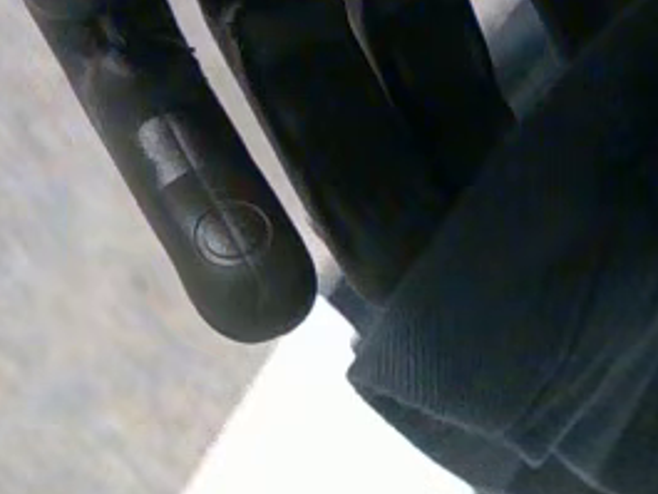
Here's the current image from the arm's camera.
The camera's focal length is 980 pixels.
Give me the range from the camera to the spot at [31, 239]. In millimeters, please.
650 millimeters

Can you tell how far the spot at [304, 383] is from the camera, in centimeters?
56.8 centimeters

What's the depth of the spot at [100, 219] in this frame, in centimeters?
65.8 centimeters

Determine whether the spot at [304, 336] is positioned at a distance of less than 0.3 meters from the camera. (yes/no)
no

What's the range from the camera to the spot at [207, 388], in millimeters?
679 millimeters

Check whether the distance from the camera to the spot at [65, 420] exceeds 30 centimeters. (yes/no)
yes

